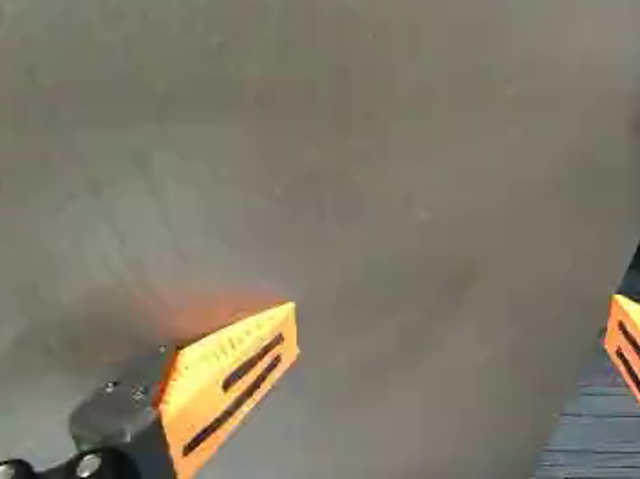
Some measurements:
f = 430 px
1. At what distance from the camera does the spot at pixel (138, 452) appear? A rough figure will do.
roughly 5 inches
2. Find the depth of the spot at pixel (559, 447). A rough figure will do.
roughly 35 inches
3. I need to know: is the spot at pixel (192, 418) nearer the camera than the spot at pixel (120, 478) is? (Y/N)
N
